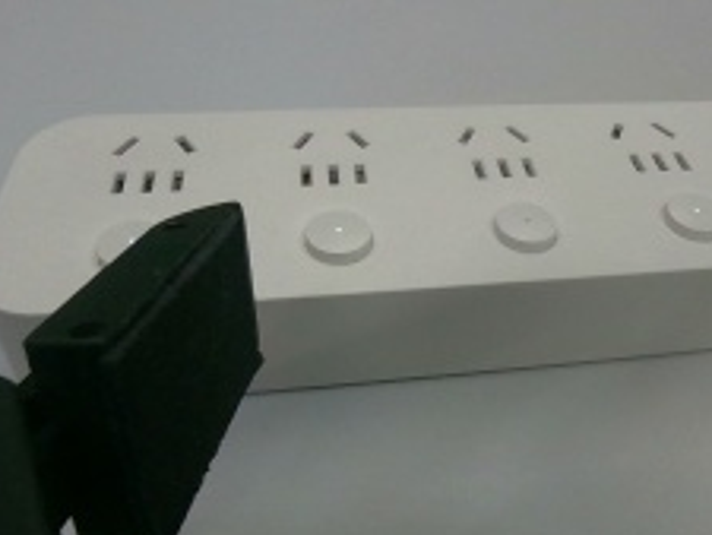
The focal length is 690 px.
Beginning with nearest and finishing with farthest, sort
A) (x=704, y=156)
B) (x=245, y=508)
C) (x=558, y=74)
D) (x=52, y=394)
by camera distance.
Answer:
1. (x=52, y=394)
2. (x=245, y=508)
3. (x=704, y=156)
4. (x=558, y=74)

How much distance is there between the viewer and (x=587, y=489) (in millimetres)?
141

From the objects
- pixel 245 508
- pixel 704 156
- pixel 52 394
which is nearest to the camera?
pixel 52 394

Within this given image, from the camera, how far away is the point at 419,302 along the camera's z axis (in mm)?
144

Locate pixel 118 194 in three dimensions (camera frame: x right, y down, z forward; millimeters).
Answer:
(-52, -16, 162)

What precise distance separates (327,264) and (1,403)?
8.0 cm

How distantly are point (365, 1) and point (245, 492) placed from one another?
0.765 feet

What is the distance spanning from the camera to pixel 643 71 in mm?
267

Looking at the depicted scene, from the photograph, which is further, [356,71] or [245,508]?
[356,71]

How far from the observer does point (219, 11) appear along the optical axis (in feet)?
0.983

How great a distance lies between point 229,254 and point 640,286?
0.094 m

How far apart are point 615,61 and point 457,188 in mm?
151

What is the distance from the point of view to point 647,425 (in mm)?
151

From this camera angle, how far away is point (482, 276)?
0.143 meters

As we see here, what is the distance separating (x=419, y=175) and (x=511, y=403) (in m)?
0.059

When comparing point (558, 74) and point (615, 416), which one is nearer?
point (615, 416)

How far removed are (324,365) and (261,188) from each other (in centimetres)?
4.3

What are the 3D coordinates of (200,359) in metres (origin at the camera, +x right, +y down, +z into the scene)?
(-0.019, 0.011, 0.088)

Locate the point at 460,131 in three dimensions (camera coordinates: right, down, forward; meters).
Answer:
(0.028, -0.036, 0.180)

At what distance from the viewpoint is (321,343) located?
0.150 meters

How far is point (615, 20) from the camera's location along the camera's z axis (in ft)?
0.979

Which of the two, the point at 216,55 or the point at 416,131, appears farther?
the point at 216,55

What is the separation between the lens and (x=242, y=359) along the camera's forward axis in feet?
0.324
